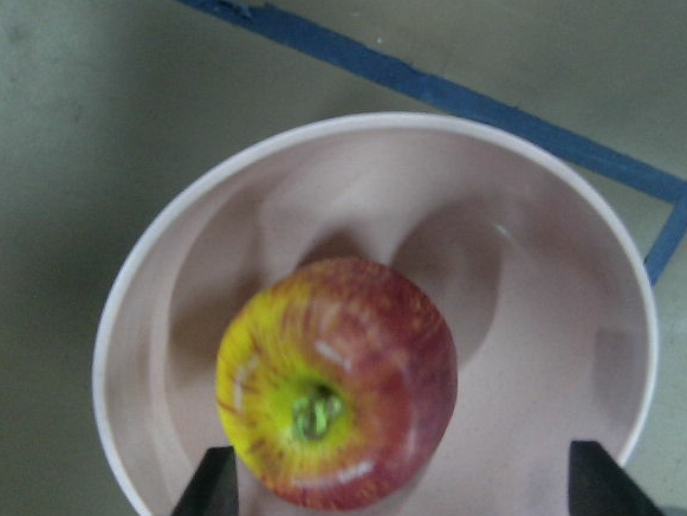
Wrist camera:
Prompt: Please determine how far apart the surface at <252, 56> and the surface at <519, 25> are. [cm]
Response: Roughly 9.1 cm

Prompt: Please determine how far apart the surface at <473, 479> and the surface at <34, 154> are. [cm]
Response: Roughly 18.8 cm

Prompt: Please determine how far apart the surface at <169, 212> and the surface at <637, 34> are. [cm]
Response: Roughly 16.7 cm

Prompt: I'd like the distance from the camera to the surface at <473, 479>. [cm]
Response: Roughly 19.2 cm

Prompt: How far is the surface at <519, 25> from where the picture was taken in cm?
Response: Roughly 18.4 cm

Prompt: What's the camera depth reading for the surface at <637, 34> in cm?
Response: Roughly 18.7 cm

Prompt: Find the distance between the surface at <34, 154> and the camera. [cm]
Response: Roughly 18.7 cm

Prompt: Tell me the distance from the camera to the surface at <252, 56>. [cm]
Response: Roughly 18.2 cm

